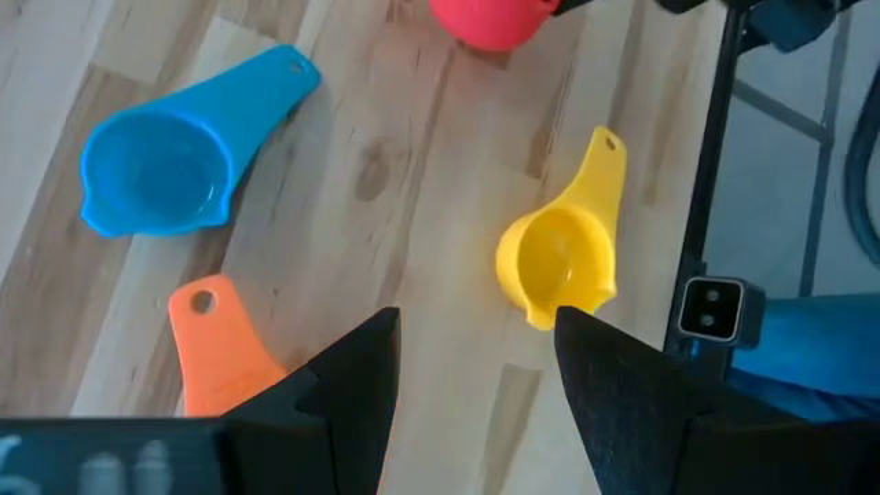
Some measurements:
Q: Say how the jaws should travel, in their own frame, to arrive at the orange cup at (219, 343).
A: 11.0 centimeters to the left; 5.0 centimeters down; 7.4 centimeters forward.
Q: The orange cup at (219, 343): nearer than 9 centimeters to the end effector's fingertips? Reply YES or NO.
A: NO.
